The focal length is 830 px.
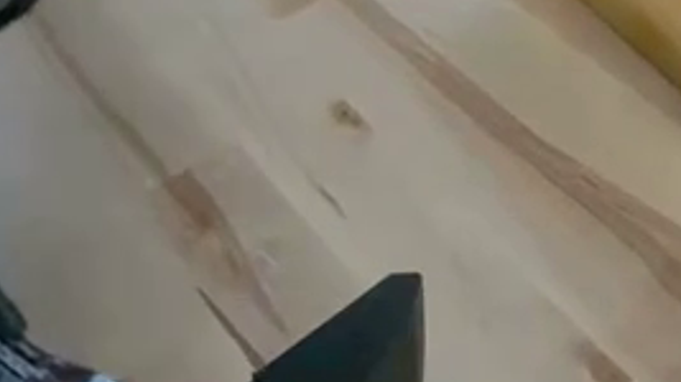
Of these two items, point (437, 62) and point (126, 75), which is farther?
point (126, 75)

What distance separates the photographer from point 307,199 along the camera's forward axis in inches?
12.46

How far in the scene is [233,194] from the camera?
0.326 meters

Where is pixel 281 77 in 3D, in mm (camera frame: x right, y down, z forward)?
(-23, -47, 357)

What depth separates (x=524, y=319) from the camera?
0.879 ft

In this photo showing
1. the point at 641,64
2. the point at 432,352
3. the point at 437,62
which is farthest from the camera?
the point at 437,62

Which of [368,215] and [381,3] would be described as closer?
[368,215]

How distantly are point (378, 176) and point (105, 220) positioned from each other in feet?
0.335

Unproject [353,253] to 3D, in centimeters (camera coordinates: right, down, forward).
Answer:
(0.6, 2.2, 29.8)

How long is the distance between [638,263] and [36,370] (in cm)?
18.4

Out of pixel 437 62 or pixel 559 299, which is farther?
pixel 437 62

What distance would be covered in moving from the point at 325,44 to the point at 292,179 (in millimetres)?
73

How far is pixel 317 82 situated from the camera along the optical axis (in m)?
0.352

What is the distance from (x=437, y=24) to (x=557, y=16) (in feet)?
0.170

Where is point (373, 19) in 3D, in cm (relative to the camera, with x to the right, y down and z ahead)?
(1.6, -7.6, 36.8)

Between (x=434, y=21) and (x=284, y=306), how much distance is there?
5.69 inches

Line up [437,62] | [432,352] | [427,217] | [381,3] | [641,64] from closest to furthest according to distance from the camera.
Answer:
[432,352], [427,217], [641,64], [437,62], [381,3]

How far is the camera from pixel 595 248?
0.277 m

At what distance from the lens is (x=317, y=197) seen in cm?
31.6

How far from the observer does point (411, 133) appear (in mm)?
325

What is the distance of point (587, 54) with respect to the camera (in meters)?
0.331

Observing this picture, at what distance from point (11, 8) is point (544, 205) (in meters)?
0.184

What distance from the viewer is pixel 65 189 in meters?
0.344
